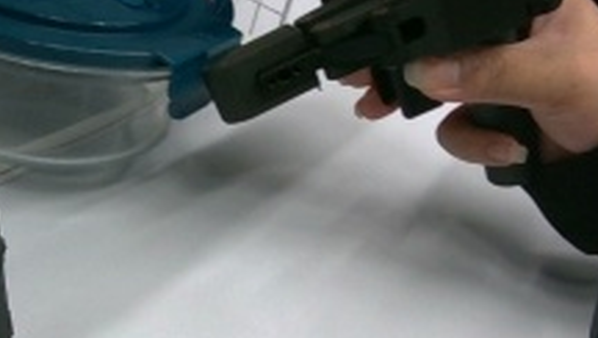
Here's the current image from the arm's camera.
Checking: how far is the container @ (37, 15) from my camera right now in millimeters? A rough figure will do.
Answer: Approx. 216 mm
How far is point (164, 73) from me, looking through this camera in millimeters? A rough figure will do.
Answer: Approx. 225 mm
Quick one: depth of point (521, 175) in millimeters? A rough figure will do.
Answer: Approx. 279 mm
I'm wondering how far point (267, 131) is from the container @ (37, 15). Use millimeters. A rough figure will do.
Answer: Approx. 169 mm
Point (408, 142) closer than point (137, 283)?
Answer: Nope
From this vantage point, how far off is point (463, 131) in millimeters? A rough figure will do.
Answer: Approx. 277 mm
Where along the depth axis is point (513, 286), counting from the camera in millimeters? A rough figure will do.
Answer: Approx. 320 mm
